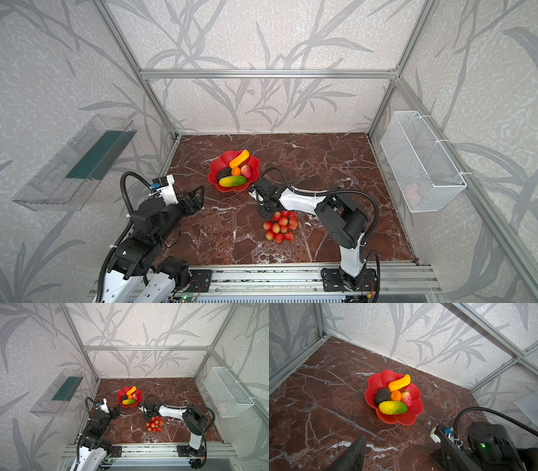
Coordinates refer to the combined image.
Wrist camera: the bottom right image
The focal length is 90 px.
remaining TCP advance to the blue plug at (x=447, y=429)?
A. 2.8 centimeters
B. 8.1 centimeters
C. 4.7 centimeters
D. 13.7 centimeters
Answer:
D
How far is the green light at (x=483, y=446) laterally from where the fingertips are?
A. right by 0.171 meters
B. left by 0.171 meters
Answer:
A
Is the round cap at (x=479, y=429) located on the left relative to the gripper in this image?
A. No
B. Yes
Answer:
A
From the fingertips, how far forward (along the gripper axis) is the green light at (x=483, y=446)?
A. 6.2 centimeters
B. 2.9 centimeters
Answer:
A
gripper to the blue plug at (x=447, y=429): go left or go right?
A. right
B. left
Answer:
A
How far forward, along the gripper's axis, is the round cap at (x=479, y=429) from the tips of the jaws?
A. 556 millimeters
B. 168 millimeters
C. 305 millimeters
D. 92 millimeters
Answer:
D
